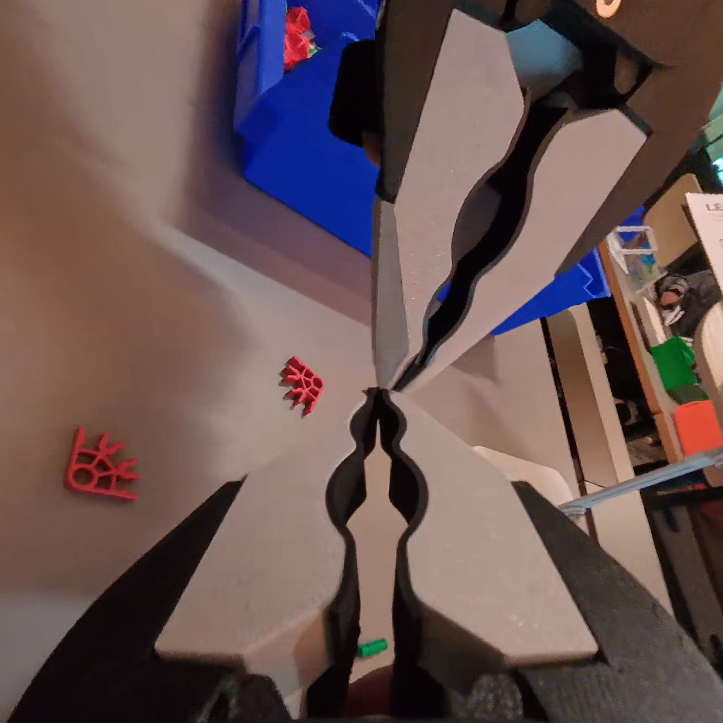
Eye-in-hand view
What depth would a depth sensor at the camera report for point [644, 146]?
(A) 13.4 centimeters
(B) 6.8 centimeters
A
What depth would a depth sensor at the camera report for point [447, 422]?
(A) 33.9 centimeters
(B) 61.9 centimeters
A
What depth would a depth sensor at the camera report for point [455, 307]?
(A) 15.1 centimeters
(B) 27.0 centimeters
A
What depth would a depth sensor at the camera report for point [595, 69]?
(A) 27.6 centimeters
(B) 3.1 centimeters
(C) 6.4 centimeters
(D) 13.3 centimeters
D
